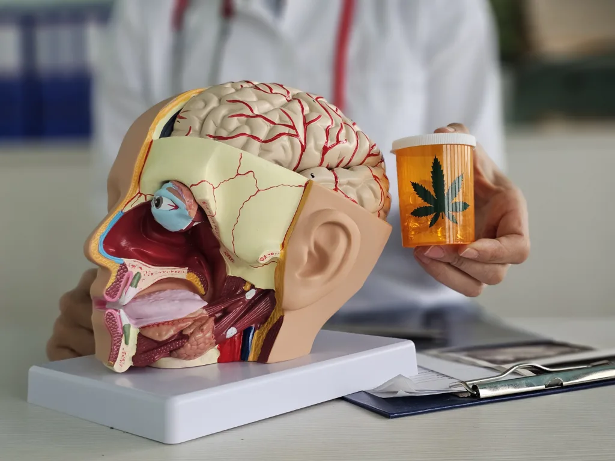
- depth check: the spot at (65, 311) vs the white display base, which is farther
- Looks like the spot at (65, 311).
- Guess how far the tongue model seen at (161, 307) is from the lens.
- Around 57.3cm.
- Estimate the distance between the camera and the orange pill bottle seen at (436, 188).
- 60.7cm.
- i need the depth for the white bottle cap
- Somewhere near 60.5cm.
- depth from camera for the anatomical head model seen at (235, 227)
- About 57.7cm.
